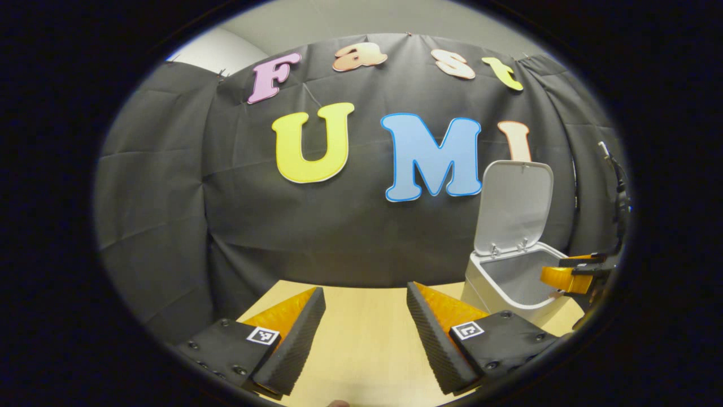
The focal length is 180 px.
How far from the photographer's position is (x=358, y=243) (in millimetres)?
664

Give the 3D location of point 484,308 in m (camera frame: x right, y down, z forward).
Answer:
(0.215, 0.200, 0.214)

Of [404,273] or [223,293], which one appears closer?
[404,273]

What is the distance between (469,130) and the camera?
55.5cm

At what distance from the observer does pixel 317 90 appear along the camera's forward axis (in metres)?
0.60

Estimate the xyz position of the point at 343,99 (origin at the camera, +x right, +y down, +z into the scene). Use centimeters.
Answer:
(-7.0, -49.3, 60.0)

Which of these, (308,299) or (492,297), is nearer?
(308,299)

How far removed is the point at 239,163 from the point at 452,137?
910mm

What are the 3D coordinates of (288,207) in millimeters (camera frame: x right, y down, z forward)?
(-285, -4, 672)

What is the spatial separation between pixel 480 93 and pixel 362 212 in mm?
818

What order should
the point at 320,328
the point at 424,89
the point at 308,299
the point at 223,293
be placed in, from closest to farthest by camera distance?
the point at 308,299
the point at 320,328
the point at 424,89
the point at 223,293

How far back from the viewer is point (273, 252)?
714 mm

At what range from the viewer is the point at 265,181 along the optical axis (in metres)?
0.67

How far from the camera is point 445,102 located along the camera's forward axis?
55.5 centimetres

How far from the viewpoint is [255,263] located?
2.427ft

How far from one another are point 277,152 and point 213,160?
0.44 metres

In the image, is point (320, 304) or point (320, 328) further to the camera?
point (320, 328)

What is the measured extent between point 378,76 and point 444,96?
292 millimetres

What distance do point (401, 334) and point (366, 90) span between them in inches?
38.49

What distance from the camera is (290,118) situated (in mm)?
623

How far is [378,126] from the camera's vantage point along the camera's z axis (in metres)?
0.60

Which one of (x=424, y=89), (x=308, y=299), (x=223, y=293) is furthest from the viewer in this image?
(x=223, y=293)

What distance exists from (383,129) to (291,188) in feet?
1.42
